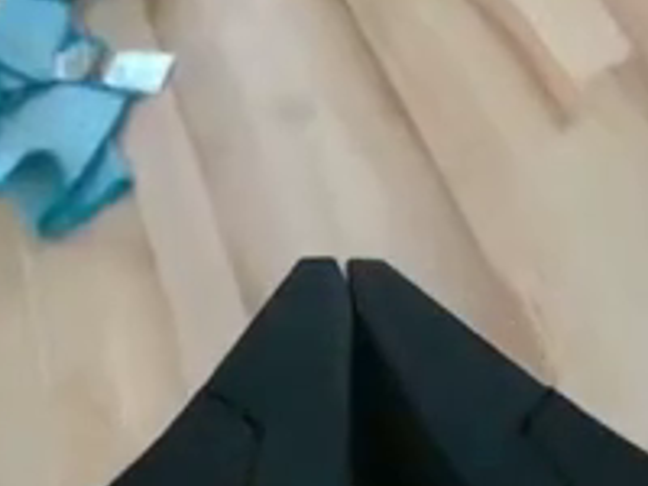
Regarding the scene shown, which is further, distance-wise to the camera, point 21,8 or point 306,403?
point 21,8

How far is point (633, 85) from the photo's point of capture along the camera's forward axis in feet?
2.00

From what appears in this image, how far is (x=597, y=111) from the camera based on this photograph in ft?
2.01

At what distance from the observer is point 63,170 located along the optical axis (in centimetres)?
72.1

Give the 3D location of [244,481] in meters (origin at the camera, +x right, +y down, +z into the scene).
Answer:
(-0.005, 0.014, 0.065)

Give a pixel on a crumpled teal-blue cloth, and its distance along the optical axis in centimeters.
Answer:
(40,98), 76.5 centimeters

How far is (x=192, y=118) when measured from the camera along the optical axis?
0.72 m

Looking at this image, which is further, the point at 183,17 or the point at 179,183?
the point at 183,17

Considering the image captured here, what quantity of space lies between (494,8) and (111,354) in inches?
12.77

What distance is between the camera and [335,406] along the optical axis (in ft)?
0.25

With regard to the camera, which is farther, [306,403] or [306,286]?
[306,286]

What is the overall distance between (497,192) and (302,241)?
0.390 ft

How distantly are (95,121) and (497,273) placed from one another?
0.31m

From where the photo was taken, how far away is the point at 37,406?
65.1 cm

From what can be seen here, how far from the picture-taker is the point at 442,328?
91mm

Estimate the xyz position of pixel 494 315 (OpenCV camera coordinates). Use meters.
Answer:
(0.089, 0.037, 0.577)

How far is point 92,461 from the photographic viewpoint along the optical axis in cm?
62.0

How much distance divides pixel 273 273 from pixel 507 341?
14.7 cm
